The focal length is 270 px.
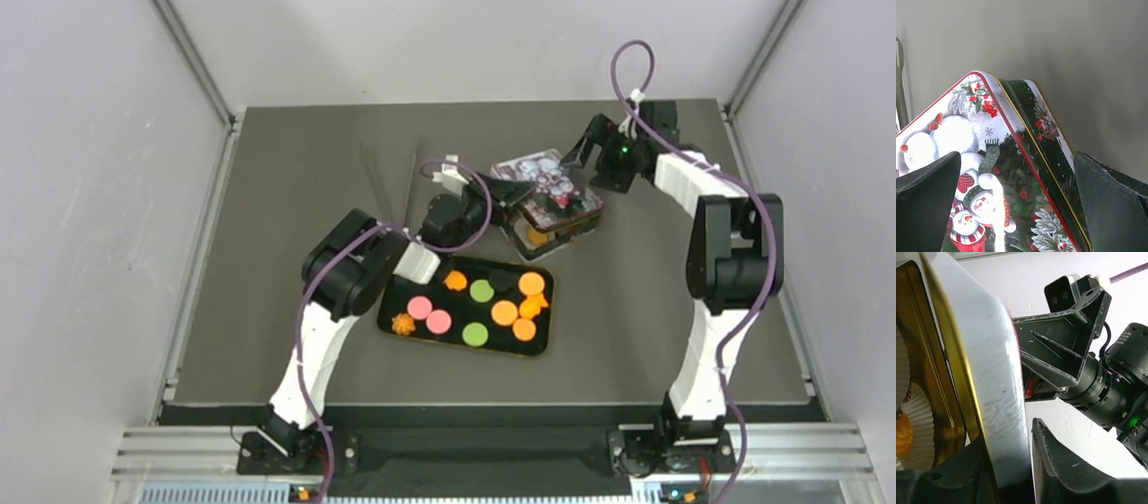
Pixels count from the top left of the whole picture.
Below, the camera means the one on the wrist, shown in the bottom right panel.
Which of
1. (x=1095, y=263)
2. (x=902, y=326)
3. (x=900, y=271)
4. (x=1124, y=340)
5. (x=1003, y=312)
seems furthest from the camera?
(x=1095, y=263)

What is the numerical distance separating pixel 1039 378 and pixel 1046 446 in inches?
6.74

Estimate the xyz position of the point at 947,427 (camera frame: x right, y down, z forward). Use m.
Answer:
(-0.075, 0.050, 0.272)

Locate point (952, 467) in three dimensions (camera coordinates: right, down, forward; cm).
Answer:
(-2.1, 2.6, 7.9)

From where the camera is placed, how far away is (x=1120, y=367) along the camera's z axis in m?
0.312

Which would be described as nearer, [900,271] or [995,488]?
[995,488]

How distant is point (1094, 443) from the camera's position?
64.9cm

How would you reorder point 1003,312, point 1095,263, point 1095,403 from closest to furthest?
point 1003,312 → point 1095,403 → point 1095,263

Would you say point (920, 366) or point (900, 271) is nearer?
point (900, 271)

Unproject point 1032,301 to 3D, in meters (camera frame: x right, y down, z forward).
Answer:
(0.024, -0.177, 0.637)

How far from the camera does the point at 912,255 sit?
33.9 cm

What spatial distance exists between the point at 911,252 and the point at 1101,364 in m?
0.267

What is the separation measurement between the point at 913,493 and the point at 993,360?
0.045 m

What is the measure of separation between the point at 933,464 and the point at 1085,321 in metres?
0.190

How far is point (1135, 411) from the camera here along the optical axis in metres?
0.310

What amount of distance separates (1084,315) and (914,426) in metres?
0.180

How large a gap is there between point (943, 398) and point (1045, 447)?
181 mm

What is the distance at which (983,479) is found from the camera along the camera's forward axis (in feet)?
0.231

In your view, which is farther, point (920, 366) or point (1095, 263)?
point (1095, 263)

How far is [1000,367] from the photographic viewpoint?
74 millimetres

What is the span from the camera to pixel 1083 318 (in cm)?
23.7

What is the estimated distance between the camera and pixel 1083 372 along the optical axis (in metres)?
0.278

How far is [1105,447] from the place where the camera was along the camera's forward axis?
0.649 m
